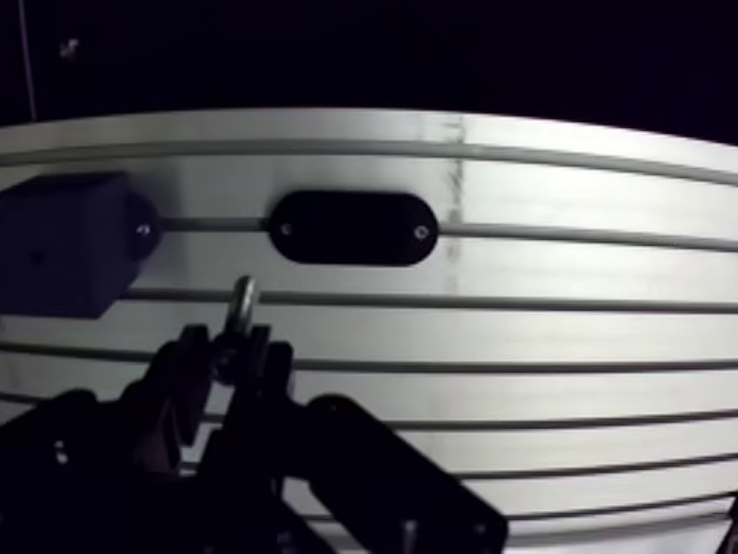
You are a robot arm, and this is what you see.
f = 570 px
1. Length of the straight line joining pixel 423,351 and the slotted table located at 576,324?
[A] 11.2 cm [B] 4.1 cm [C] 6.8 cm [D] 18.4 cm
A
2. How much larger is the depth of the slotted table located at 576,324 than that of the dark block located at 55,246?
[A] 14.0 cm [B] 9.8 cm
B
3. Camera distance of pixel 539,290?
[A] 37.1 cm [B] 56.6 cm
A
4. How far from the camera would you say the black oval plate located at 349,229 is?
[A] 8.2 cm [B] 16.6 cm [C] 33.7 cm
C
5. From where this photo was taken, how far away is pixel 622,509?
[A] 73.6 cm [B] 120.1 cm [C] 196.1 cm [D] 45.1 cm
D
6. Need depth of pixel 529,254 from the camera.
[A] 36.3 cm [B] 52.1 cm
A
7. What distance is pixel 559,136 from the camera at?
[A] 20.6 cm [B] 54.9 cm [C] 33.6 cm [D] 12.6 cm
C
8. Has pixel 623,224 got more than 15 cm of space between it and the camera?
[A] No [B] Yes
B
